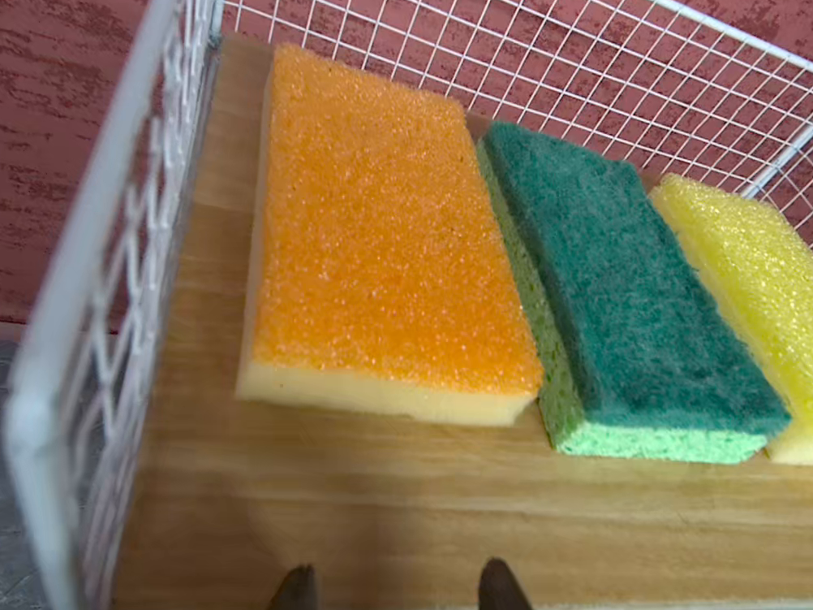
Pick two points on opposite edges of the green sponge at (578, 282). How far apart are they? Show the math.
Real span: about 11.9 cm
Opposite edges: (485, 135), (691, 461)
Apparent span = sqrt((691 - 485)^2 + (461 - 135)^2) = 386 px
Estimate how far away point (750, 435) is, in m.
0.16
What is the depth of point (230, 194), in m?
0.16
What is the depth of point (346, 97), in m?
0.17
